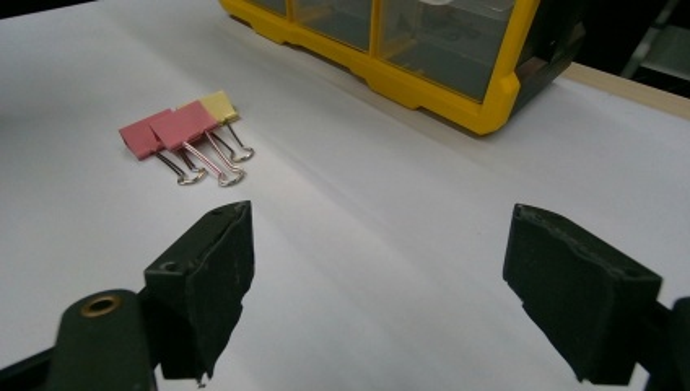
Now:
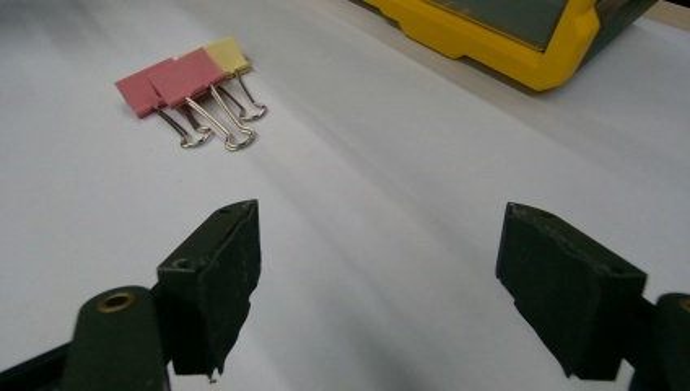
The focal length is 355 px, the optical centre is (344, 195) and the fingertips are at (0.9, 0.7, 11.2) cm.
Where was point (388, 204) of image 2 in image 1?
[362, 230]
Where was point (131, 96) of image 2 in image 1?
[132, 141]
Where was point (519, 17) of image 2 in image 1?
[461, 76]
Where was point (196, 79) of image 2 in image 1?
[192, 126]
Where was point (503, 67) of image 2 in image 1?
[452, 116]
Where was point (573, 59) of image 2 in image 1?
[504, 110]
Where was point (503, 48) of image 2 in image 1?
[451, 100]
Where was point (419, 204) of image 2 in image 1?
[389, 229]
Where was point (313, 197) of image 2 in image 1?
[296, 224]
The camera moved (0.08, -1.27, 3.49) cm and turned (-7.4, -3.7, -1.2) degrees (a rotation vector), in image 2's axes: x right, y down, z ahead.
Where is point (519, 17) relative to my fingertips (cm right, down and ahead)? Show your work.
In image 1: (461, 76)
Lens distortion: small
With the camera's turn undone = (461, 76) rotated by (7.4, 3.7, 1.2) degrees = (497, 22)
Shift in x = 497 - 519 = -22 px
Pixels from centre = 497 - 344 = 153 px
Depth = (focal length * move right - pixels from centre * move ahead) / shift = (355 * 0.08 - 153 * 3.49) / (-22) = (28.4 - 533.97) / (-22) = -505.57 / (-22) = 23.0 cm
Right of the camera ≈ 11.5 cm
Down from the camera ≈ -11.7 cm
From the fingertips = (right, down, depth) - fingertips = (11.5, -11.7, 23.0) - (0.9, 0.7, 11.2) = (10.6, -12.4, 11.8) cm
Between the fingers? no
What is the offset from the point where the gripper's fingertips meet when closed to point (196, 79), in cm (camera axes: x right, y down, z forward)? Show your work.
In image 1: (192, 126)
Lens distortion: small
With the camera's turn undone = (192, 126) rotated by (7.4, 3.7, 1.2) degrees = (216, 76)
Shift in x = 216 - 196 = 20 px
Pixels from centre = 216 - 344 = -128 px
Depth = (focal length * move right - pixels from centre * move ahead) / shift = (355 * 0.08 - (-128) * 3.49) / 20 = (28.4 - (-446.72)) / 20 = 475.12 / 20 = 23.8 cm
Right of the camera = (x - centre x) * depth / focal length = (196 - 344) * 23.8 / 355 = -9.9 cm
Down from the camera = (y - centre y) * depth / focal length = (79 - 195) * 23.8 / 355 = -7.8 cm
From the fingertips = (right, down, depth) - fingertips = (-9.9, -7.8, 23.8) - (0.9, 0.7, 11.2) = (-10.8, -8.5, 12.6) cm
Between the fingers? no
